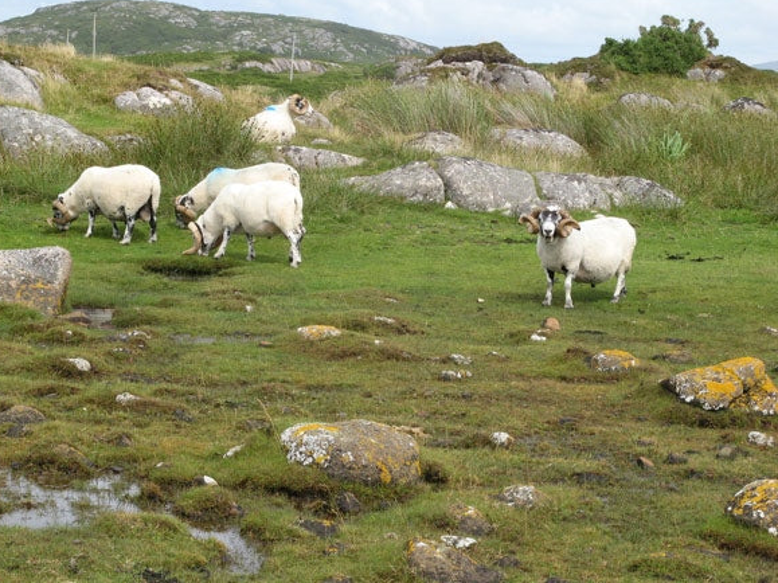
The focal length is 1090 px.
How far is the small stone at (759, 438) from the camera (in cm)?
973.4
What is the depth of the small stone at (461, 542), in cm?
703.5
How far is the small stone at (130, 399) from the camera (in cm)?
1036.7
